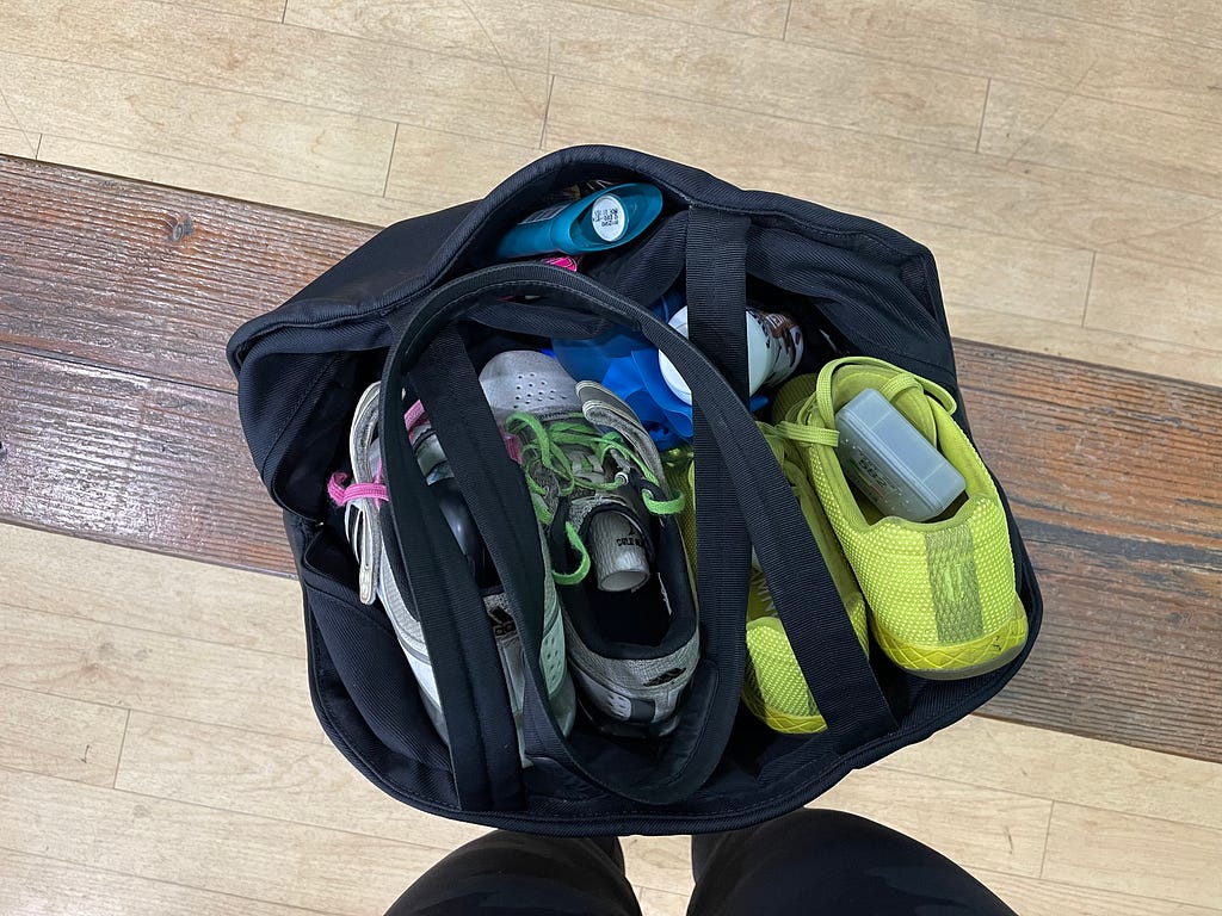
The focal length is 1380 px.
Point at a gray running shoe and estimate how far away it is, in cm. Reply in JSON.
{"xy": [619, 549], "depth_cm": 87.3}
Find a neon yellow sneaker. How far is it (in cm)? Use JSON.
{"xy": [903, 557], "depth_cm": 81.6}
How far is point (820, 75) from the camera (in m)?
1.131
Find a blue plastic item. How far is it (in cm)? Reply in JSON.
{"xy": [586, 222], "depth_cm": 86.0}
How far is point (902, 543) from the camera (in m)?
0.815
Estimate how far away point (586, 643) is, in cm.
84.9
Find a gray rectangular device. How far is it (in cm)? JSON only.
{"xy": [894, 460], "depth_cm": 85.4}
